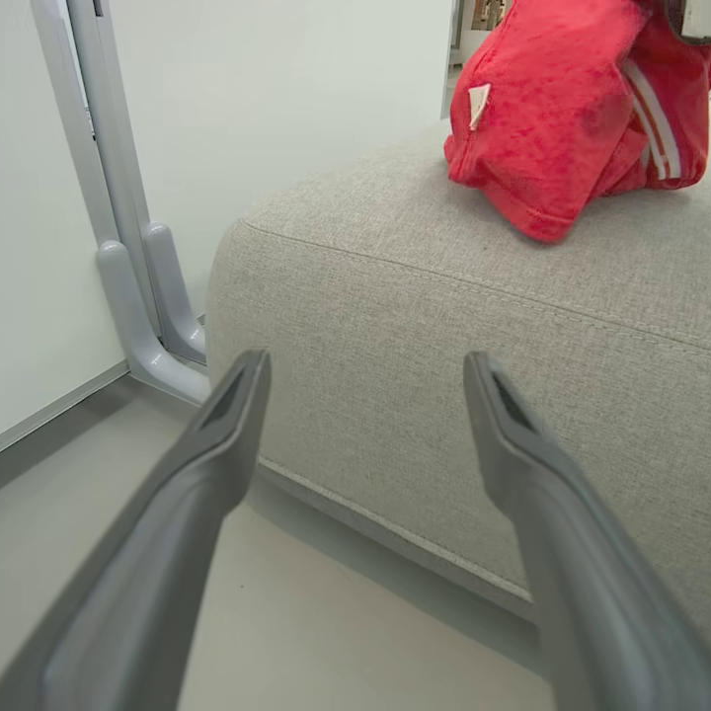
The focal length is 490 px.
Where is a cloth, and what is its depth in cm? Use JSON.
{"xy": [578, 112], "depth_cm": 26.4}
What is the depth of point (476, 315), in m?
0.290
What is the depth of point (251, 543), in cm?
49.6
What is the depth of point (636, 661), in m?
0.051
